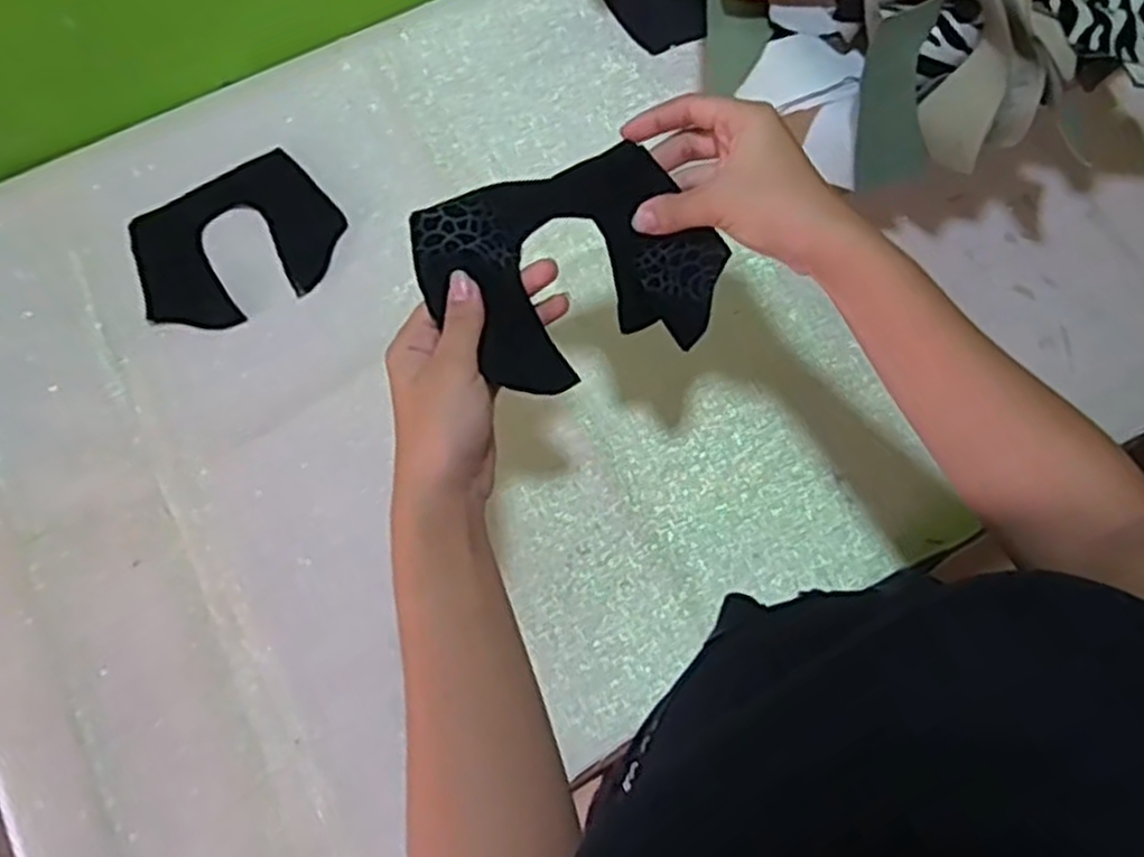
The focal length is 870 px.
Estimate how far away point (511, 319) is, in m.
0.439
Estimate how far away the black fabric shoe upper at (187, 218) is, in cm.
66.6
